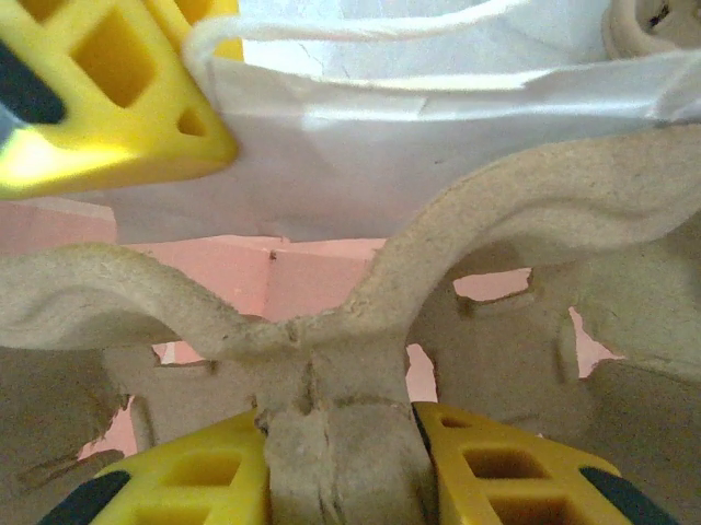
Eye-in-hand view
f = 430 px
Give the depth of point (227, 271) relative to the camera. (Unit: cm) A rough figure will do. Reply in plain English.
Answer:
Judging by eye, point (227, 271) is 33 cm from the camera.
The brown pulp cup carrier @ (460, 241) is how far from the camera in cm? A rough figure will do. Reply in plain English.
Answer:
Relative to the camera, the brown pulp cup carrier @ (460, 241) sits at a depth of 6 cm.
Which of point (223, 77) and point (338, 289) is the camera farther from? Reply in plain English.
Answer:
Of the pair point (223, 77) and point (338, 289), the one farther out is point (338, 289).
From this vantage point, how far off is point (370, 307) in cm? A rough figure will do. Reply in plain English.
Answer:
Relative to the camera, point (370, 307) sits at a depth of 6 cm.
depth from camera for point (641, 469)
(Unit: cm) A rough figure will do. Reply in plain English.
Answer:
The z-distance from the camera to point (641, 469) is 10 cm.
Give the depth of point (231, 478) relative to the camera. (Unit: cm) A rough figure will do. Reply in plain English.
Answer:
The camera sees point (231, 478) at a depth of 7 cm.
